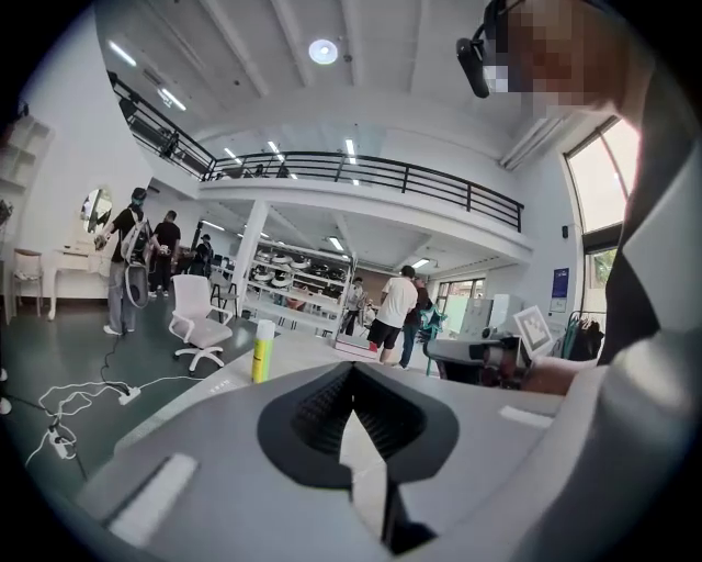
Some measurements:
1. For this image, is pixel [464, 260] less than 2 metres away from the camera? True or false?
False
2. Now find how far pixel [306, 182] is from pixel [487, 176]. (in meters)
3.7 metres
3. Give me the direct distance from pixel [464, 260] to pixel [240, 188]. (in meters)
5.9 metres
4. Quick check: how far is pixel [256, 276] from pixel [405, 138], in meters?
4.3 metres
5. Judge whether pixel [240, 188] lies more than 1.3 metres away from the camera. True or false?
True
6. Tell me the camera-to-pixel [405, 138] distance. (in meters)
2.9 metres
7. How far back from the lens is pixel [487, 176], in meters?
2.6 metres
